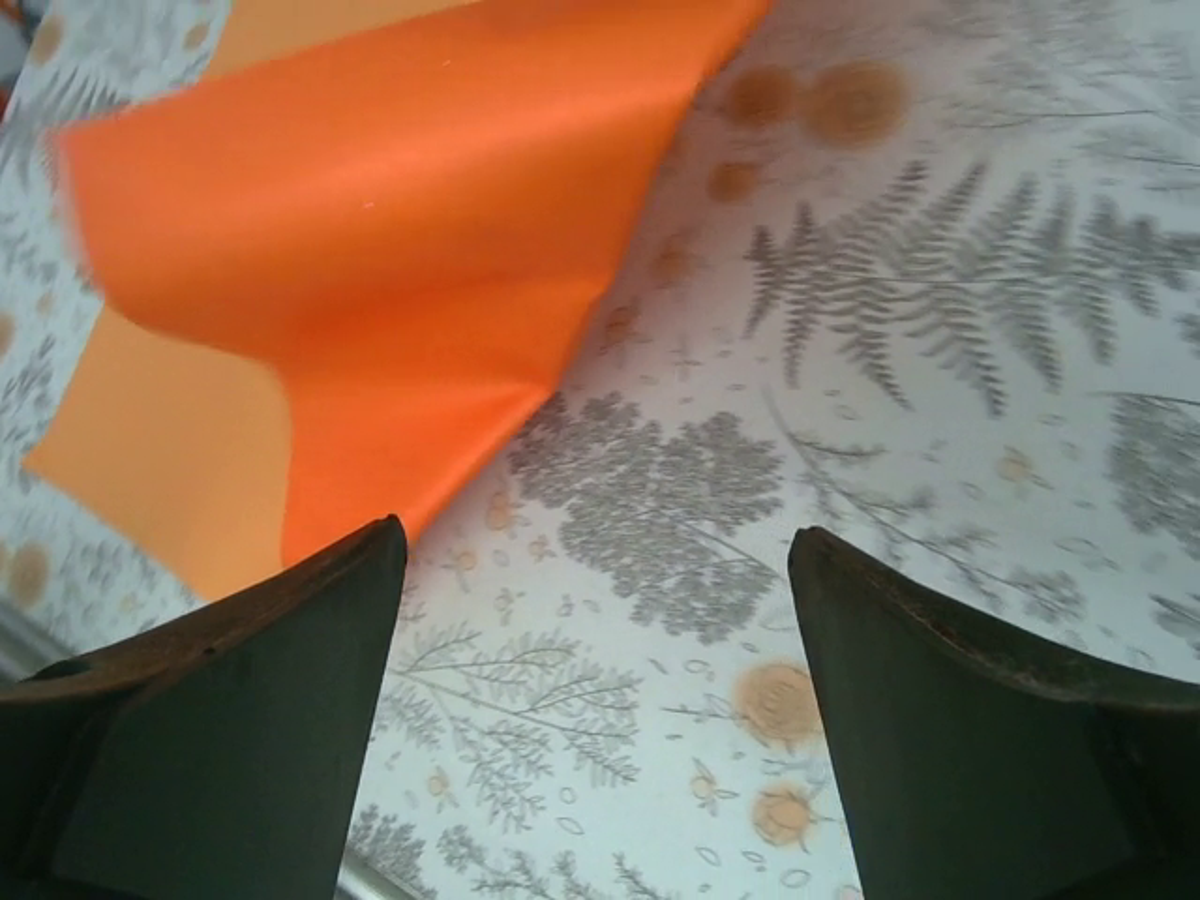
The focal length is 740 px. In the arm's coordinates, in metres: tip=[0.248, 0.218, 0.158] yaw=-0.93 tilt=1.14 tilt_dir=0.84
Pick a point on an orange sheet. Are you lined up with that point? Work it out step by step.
Orange sheet: pixel (385, 214)
Going straight down, the gripper lands at: (755, 579)
Offset right in the image ≈ -0.074 m
Offset up in the image ≈ 0.099 m
Image right, in the arm's axes = (cos(yaw), sin(yaw)) = (cos(-0.93), sin(-0.93)) = (0.598, -0.802)
Image up, in the arm's axes = (-sin(yaw), cos(yaw)) = (0.802, 0.598)
Move = offset right * image right + offset up * image up = -0.074 * (0.598, -0.802) + 0.099 * (0.802, 0.598) = (0.035, 0.119) m
Target = tip + move = (0.248, 0.218) + (0.035, 0.119) = (0.283, 0.337) m
Distance to move = sqrt(0.035^2 + 0.119^2) = 0.124 m
Lined up (within 0.02 m)? 0.124 >= 0.02, so no
